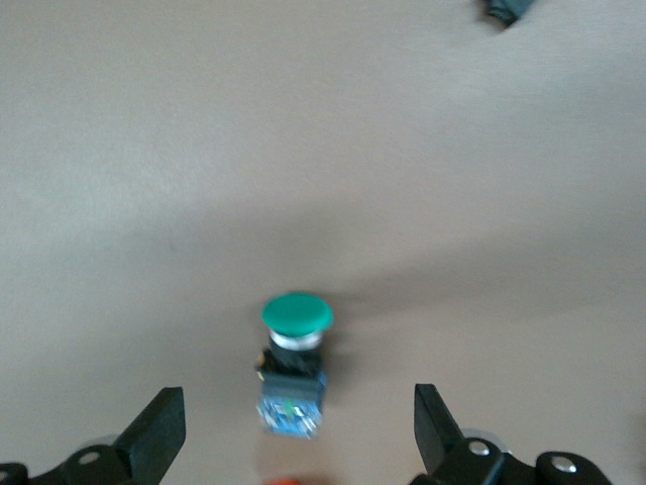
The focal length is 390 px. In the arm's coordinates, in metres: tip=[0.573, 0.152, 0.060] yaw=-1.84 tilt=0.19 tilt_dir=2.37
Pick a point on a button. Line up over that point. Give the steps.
Button: at (296, 364)
Where the gripper would land: (314, 340)
Error right in the picture ≈ -0.011 m
Error up in the picture ≈ -0.014 m
Picture right, in the arm's axes = (cos(yaw), sin(yaw)) = (cos(-1.84), sin(-1.84)) = (-0.266, -0.964)
Picture up, in the arm's axes = (-sin(yaw), cos(yaw)) = (0.964, -0.266)
Move = error right × picture right + error up × picture up = -0.011 × (-0.266, -0.964) + (-0.014) × (0.964, -0.266) = (-0.011, 0.014) m
New position = tip + move = (0.573, 0.152) + (-0.011, 0.014) = (0.562, 0.166) m
Distance to move = √((-0.011)² + 0.014²) = 0.018 m
Already lined up (within 0.02 m)? 0.018 < 0.02, so yes
